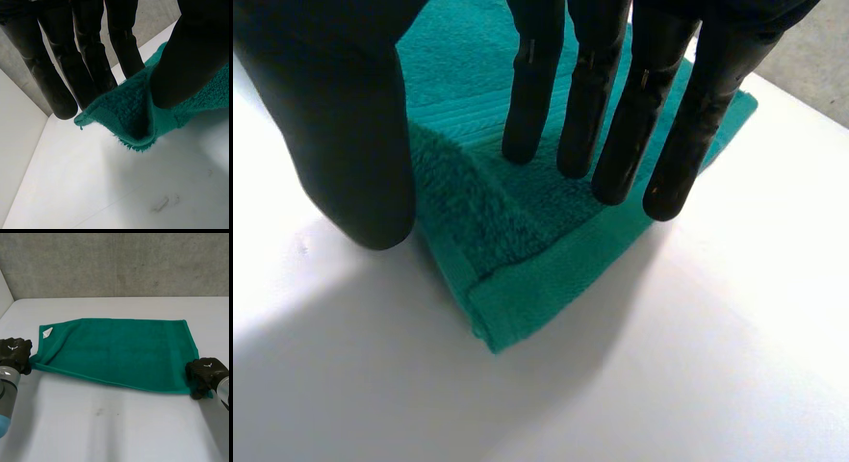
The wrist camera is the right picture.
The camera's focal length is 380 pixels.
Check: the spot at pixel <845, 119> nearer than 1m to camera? yes
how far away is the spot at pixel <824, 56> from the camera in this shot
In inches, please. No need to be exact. 20
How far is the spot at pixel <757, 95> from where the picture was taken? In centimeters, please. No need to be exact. 47
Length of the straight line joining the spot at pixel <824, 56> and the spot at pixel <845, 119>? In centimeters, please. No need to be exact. 9
